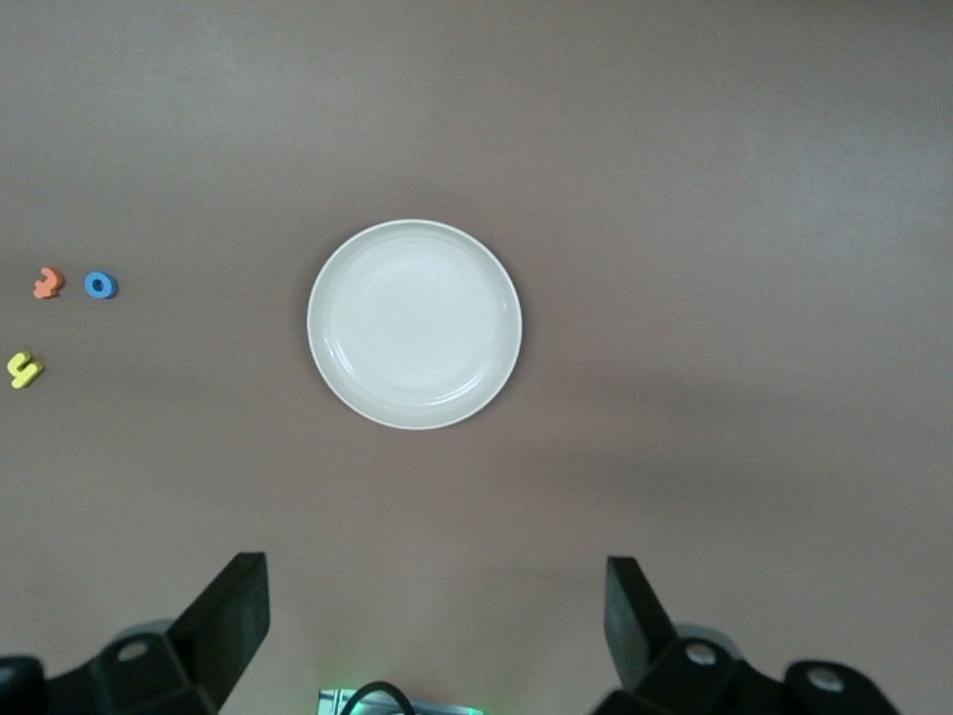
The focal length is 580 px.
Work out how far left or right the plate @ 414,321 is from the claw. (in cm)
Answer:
Approximately 4.8cm to the left.
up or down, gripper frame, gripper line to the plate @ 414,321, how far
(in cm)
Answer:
Offset is 5.1cm up.
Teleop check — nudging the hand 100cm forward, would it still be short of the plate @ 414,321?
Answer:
no
